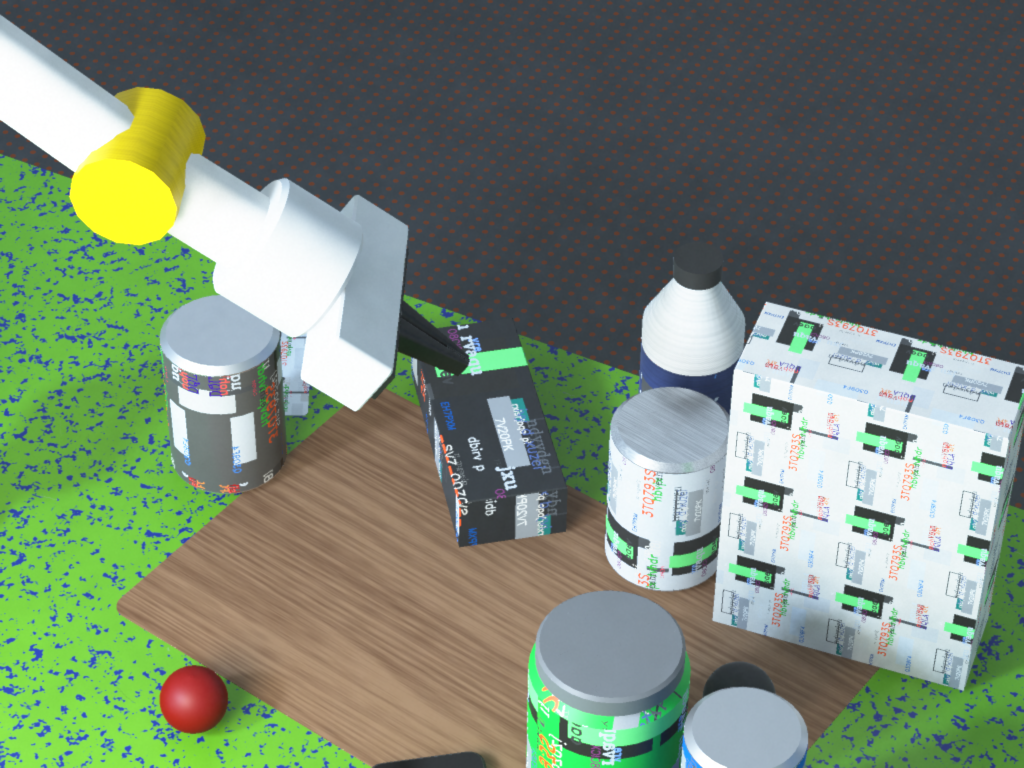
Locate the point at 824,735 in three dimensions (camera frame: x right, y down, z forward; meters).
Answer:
(0.183, 0.206, 1.658)

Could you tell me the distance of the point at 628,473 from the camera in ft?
5.51

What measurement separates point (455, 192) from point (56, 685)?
5.354ft

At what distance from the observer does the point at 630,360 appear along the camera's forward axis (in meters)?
3.04

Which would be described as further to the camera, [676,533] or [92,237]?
[92,237]

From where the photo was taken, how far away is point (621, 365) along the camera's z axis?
3.04 m

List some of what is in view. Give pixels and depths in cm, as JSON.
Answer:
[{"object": "can", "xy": [666, 488], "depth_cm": 167.4}]

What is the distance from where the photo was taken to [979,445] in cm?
155.2

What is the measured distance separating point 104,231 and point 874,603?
1.643ft

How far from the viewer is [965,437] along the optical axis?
5.091ft

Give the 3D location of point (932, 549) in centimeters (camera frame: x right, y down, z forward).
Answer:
(24.0, 9.4, 161.6)

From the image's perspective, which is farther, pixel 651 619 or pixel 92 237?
pixel 92 237

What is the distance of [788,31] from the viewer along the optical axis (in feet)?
11.43

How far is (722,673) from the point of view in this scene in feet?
5.38

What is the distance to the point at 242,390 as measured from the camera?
1.74 metres

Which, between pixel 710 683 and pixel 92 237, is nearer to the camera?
pixel 710 683

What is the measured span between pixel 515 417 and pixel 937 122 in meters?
1.67

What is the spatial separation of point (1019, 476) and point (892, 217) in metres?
0.43
